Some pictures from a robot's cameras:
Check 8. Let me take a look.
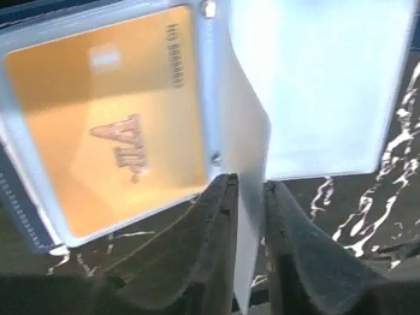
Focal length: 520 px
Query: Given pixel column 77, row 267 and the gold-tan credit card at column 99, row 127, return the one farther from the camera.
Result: pixel column 77, row 267
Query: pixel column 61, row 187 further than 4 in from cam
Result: yes
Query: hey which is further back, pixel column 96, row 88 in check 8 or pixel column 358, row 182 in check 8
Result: pixel column 358, row 182 in check 8
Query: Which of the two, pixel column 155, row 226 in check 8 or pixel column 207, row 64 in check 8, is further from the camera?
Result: pixel column 155, row 226 in check 8
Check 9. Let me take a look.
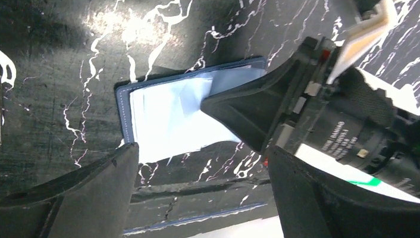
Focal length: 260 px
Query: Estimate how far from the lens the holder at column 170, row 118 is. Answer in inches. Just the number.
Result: 10.3
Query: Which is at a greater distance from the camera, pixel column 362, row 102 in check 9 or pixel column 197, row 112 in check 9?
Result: pixel column 197, row 112 in check 9
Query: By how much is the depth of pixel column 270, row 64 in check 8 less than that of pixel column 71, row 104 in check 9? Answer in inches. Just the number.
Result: 1.2
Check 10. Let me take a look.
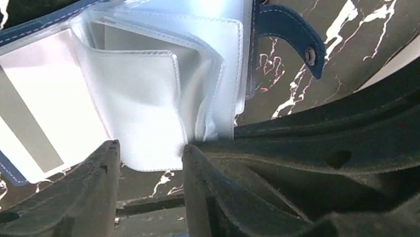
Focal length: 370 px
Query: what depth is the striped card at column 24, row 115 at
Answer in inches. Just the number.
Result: 6.8
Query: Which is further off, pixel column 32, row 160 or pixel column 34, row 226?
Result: pixel column 32, row 160
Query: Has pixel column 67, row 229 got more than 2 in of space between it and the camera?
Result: yes
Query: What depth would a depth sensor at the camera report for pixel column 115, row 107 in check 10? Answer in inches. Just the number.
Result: 6.0
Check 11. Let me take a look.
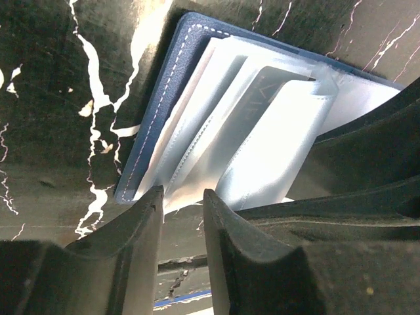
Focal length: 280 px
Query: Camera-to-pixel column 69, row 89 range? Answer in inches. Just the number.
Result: 4.0
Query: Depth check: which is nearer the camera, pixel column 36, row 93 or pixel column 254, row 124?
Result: pixel column 36, row 93
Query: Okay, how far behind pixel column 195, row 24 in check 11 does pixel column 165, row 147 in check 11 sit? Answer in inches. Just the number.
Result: 1.3
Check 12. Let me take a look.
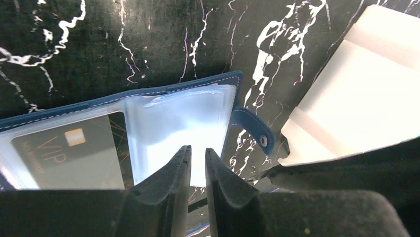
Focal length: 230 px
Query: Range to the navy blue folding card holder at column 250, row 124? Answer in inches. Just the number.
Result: 7.0
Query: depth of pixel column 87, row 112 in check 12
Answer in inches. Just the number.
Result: 4.6
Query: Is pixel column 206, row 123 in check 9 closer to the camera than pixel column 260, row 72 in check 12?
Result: no
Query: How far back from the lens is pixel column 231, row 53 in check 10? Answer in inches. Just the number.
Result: 6.1
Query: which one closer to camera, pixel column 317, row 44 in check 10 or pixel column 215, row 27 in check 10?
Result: pixel column 215, row 27 in check 10
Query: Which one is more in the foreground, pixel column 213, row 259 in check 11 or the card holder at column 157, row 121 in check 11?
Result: pixel column 213, row 259 in check 11
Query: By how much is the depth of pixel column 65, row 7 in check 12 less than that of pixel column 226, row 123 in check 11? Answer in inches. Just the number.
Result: 2.0
